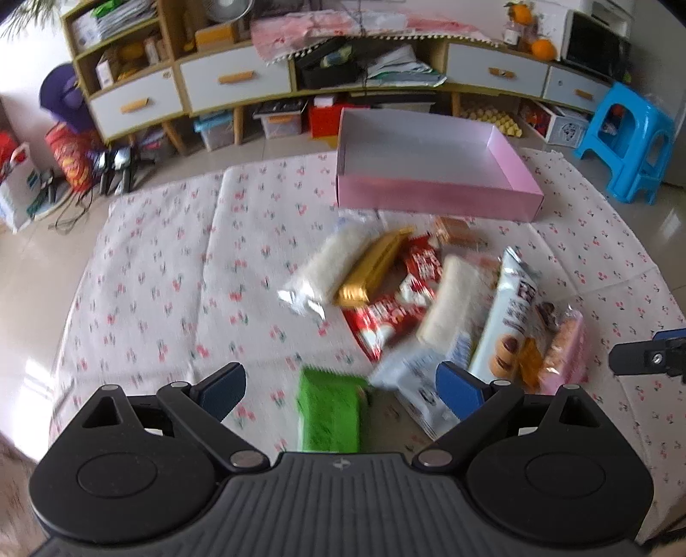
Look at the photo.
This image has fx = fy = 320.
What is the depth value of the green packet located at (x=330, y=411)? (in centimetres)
approx. 18.9 cm
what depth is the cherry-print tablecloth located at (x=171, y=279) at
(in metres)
approx. 0.310 m
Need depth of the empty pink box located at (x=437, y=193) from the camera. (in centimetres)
approx. 33.1 cm
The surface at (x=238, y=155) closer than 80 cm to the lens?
no
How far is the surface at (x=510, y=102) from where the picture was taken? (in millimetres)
approx. 1224 mm
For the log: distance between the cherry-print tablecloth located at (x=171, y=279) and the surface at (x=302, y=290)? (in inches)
approx. 6.0 in
